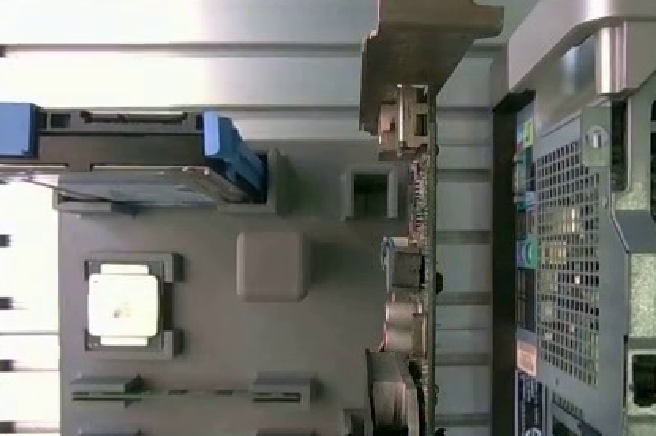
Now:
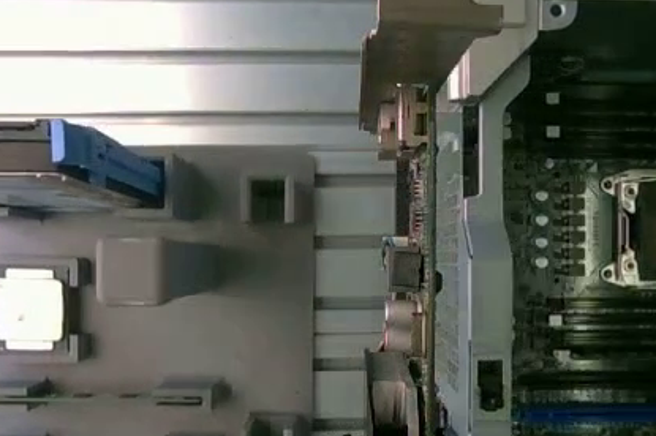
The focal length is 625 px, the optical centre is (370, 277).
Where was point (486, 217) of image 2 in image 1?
[634, 212]
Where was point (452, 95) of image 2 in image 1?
[603, 89]
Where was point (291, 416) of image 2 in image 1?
hidden
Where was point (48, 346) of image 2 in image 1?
[142, 342]
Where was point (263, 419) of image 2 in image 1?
[357, 416]
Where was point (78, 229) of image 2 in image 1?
[173, 225]
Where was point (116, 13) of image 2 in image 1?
[207, 6]
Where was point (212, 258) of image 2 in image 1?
[306, 253]
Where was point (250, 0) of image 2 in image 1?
out of view
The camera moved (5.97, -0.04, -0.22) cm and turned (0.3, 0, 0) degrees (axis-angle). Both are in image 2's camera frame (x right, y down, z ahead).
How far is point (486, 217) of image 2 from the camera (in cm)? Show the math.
Match in image 1: (634, 212)
Lens distortion: small
Corrected for the turn = (634, 212) rotated by (-0.3, 0, 0) degrees = (634, 215)
Shift in x = 634 - 486 = 148 px
Pixels from centre = 634 - 370 = 264 px
Depth = (focal length * move right - pixels from centre * move ahead) / shift = (625 * 5.97 - 264 * (-0.22)) / 148 = (3731.25 - (-58.08)) / 148 = 3789.33 / 148 = 25.6 cm
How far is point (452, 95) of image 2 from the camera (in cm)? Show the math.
Match in image 1: (603, 89)
Lens distortion: small
Corrected for the turn = (603, 89) rotated by (-0.3, 0, 0) degrees = (603, 93)
Shift in x = 603 - 452 = 151 px
Pixels from centre = 603 - 370 = 233 px
Depth = (focal length * move right - pixels from centre * move ahead) / shift = (625 * 5.97 - 233 * (-0.22)) / 151 = (3731.25 - (-51.26)) / 151 = 3782.51 / 151 = 25.0 cm
